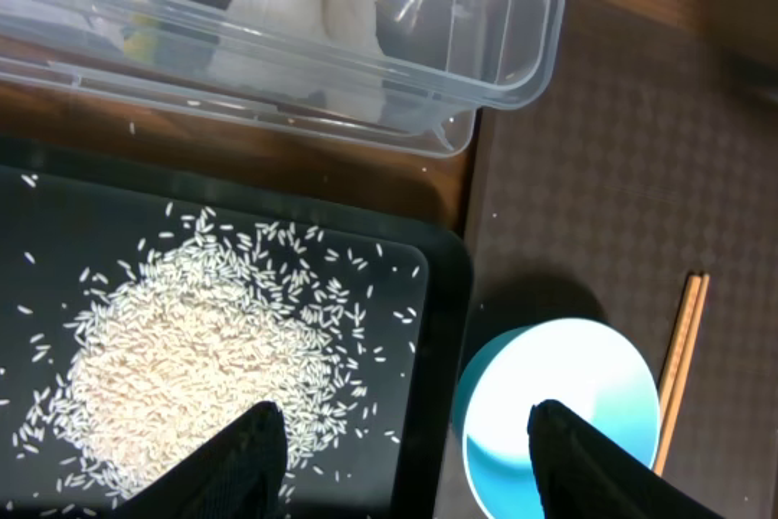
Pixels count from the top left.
**Gripper needs to go left or right to reach the plain chopstick seen at x=677, y=388? Tell me briefly.**
Right, that's it.

**Which is closest to the gripper fingers — the brown tray seen at x=662, y=175 or the black tray seen at x=107, y=195? Answer in a sentence.**
The black tray is nearest.

**Am I, at my fingertips, closer than 500 millimeters to the bowl seen at x=565, y=359? True or false?**
true

**If the gripper moves 100 millimeters in the direction it points, is it still short of the plain chopstick seen at x=677, y=388, or not? True or false?**
true

